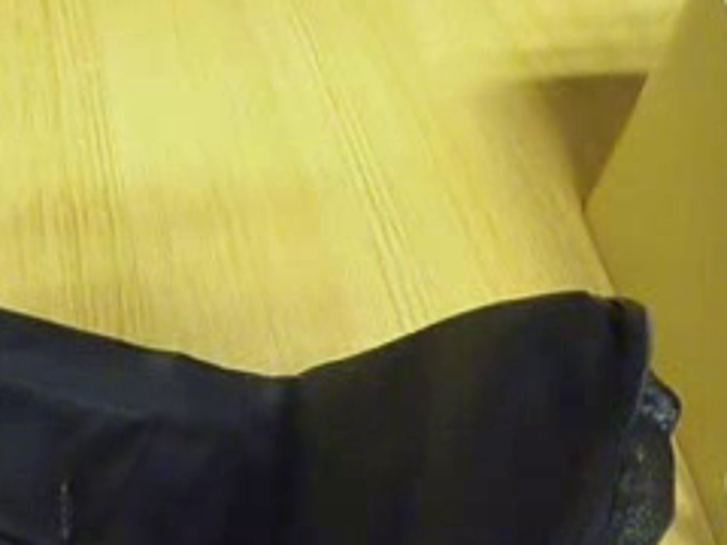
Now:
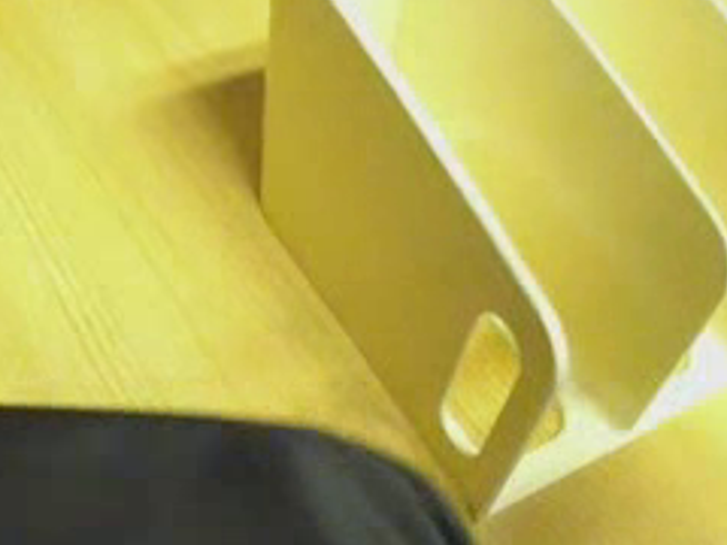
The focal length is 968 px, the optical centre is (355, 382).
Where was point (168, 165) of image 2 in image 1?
[500, 152]
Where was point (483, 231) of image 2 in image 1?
out of view
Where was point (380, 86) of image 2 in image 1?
out of view
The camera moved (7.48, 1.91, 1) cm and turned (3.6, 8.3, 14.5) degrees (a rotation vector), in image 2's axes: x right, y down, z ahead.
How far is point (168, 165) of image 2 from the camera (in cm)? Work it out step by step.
In image 1: (500, 152)
Lens distortion: too large to triangulate
Depth by eye ≈ 50.5 cm
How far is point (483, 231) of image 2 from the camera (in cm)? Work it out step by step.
In image 1: out of view, so can't triangulate
Depth by eye ≈ 30.9 cm
